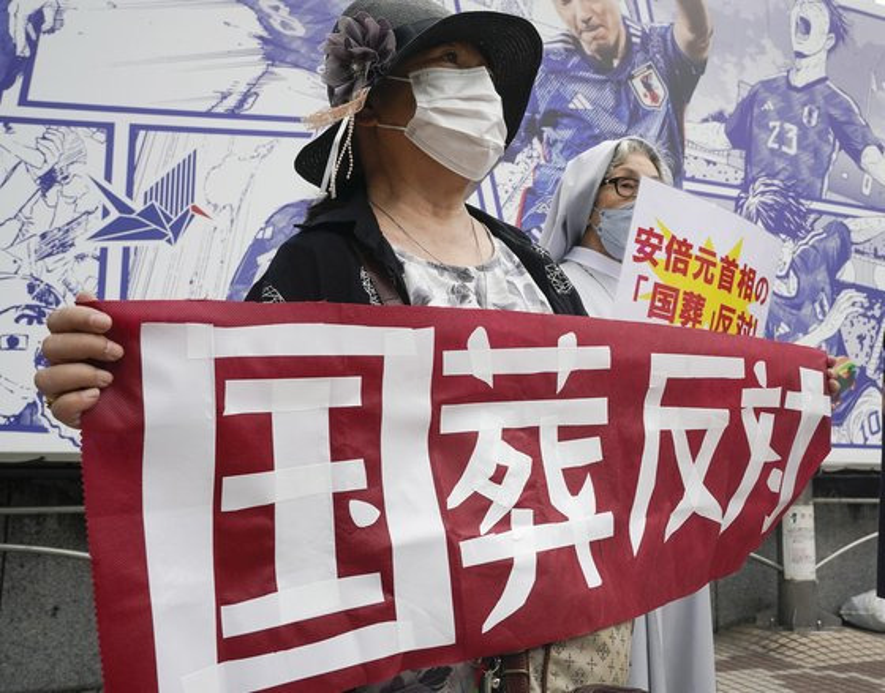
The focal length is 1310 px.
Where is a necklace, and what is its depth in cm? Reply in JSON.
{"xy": [446, 264], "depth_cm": 155.1}
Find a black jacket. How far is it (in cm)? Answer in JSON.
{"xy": [364, 243], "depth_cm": 148.8}
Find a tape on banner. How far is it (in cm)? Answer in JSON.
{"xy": [301, 603], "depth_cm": 137.0}
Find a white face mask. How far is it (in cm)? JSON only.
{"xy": [457, 119], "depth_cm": 162.1}
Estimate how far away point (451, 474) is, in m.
1.482
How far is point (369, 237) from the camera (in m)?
1.485
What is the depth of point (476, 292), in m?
1.565
